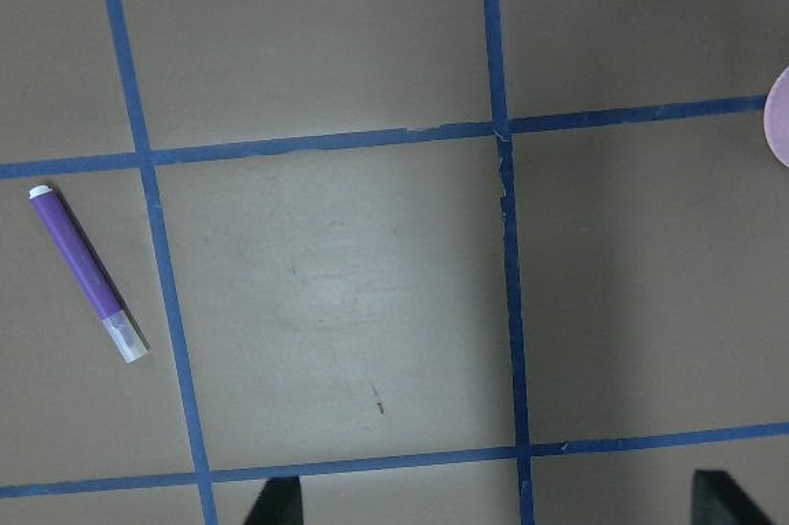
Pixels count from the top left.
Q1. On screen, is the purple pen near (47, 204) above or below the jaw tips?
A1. Above

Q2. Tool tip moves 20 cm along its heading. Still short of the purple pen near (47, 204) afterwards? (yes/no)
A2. Yes

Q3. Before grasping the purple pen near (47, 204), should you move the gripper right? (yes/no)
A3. No

